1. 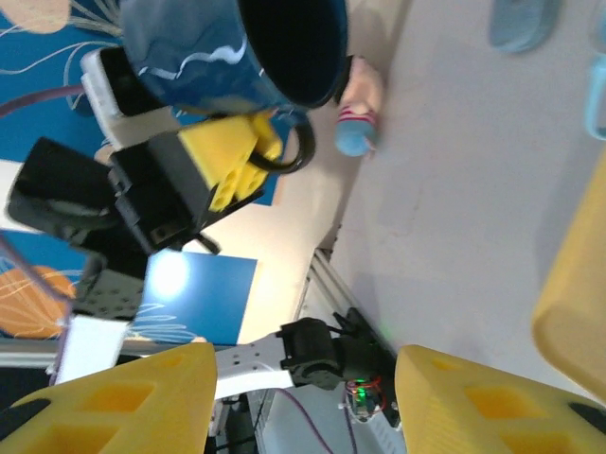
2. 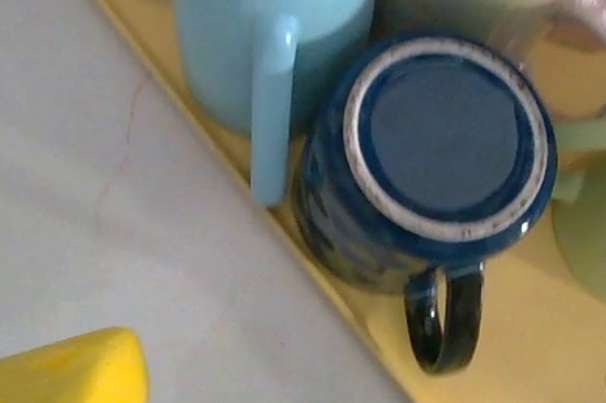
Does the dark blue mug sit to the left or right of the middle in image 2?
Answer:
Right.
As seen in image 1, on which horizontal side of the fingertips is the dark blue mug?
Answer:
Left.
